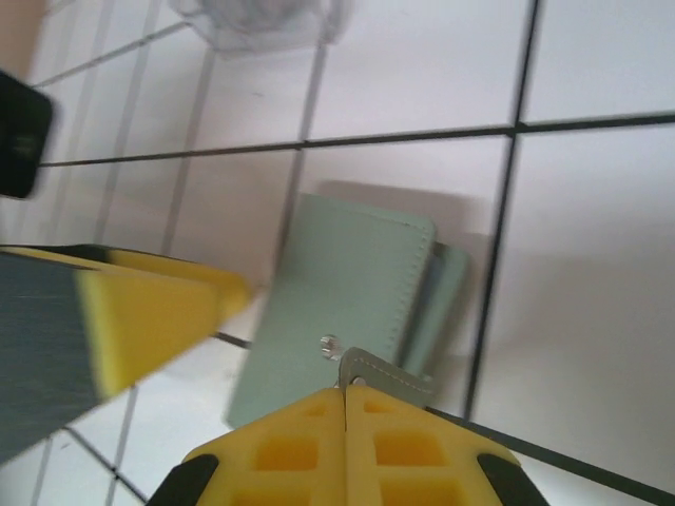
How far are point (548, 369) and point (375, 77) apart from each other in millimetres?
135

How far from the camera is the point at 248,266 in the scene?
210 mm

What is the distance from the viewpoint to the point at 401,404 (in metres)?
0.081

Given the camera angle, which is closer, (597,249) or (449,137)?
(597,249)

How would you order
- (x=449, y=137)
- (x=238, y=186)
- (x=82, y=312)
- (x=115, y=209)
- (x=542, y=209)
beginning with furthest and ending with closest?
(x=115, y=209) → (x=238, y=186) → (x=449, y=137) → (x=542, y=209) → (x=82, y=312)

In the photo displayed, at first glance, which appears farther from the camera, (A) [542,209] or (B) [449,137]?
(B) [449,137]

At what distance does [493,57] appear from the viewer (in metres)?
0.150

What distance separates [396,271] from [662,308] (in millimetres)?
73

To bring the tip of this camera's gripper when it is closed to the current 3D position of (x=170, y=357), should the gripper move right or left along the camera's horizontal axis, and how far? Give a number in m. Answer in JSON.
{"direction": "left", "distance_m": 0.049}

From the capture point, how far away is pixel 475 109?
15.1 cm

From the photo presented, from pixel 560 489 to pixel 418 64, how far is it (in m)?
0.157

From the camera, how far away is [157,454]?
0.746 ft

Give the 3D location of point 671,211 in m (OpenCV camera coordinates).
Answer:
(0.090, -0.012, 0.112)

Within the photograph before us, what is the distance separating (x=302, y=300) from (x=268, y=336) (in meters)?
0.024

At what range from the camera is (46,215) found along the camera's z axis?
0.398 metres

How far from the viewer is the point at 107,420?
266 millimetres

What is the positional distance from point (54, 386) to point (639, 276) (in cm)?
15.7

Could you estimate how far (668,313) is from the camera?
10.8cm

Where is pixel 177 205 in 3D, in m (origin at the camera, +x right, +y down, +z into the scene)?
(-0.100, -0.033, 0.261)

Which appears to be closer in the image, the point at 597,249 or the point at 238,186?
the point at 597,249

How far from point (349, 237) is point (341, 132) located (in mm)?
65

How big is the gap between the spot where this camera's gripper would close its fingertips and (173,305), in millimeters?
59

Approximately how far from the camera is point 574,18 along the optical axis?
136mm

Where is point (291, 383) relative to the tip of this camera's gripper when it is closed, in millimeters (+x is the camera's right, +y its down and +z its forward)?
(-19, 14, 66)

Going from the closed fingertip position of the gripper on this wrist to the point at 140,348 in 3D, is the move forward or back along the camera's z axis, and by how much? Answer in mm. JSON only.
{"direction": "forward", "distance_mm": 18}

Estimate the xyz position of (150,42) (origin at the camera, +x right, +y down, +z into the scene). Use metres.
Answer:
(-0.148, -0.170, 0.326)

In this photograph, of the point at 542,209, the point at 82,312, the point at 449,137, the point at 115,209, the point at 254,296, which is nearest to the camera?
the point at 82,312
